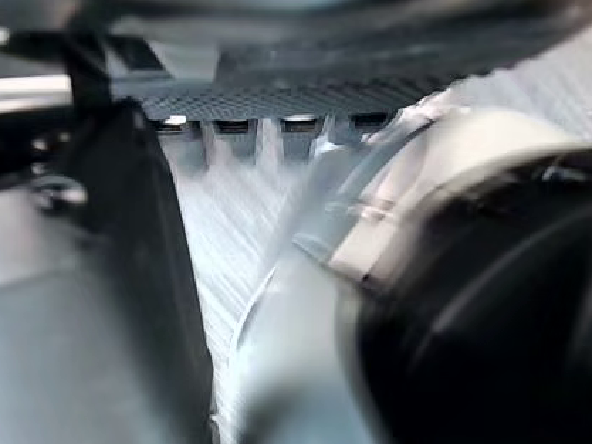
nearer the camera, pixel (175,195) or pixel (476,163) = pixel (175,195)
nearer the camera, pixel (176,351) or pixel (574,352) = pixel (176,351)
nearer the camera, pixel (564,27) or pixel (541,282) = pixel (564,27)
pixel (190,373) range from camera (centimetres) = 6.2
